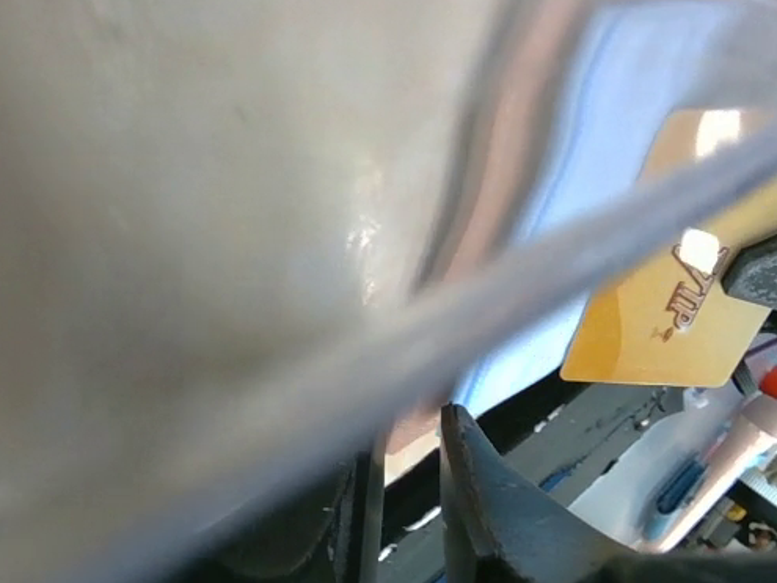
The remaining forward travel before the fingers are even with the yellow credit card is 4 centimetres.
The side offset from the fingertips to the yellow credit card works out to 7 centimetres to the right.
